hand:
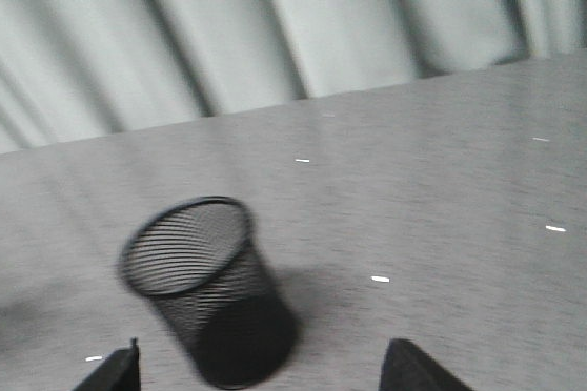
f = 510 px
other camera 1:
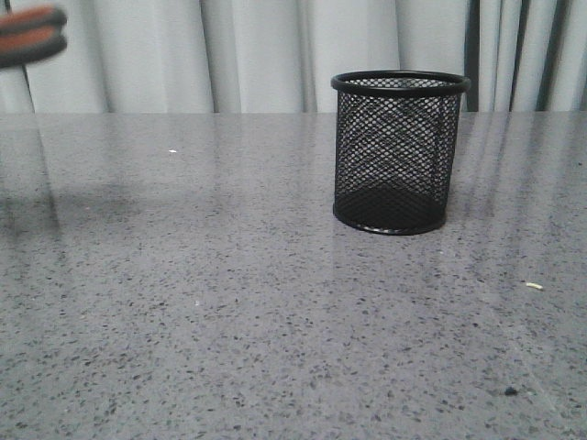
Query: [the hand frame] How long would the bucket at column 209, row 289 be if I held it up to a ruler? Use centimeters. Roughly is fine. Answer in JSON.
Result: {"result_cm": 13}
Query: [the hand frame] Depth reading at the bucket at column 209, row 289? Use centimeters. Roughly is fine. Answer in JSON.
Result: {"result_cm": 28}
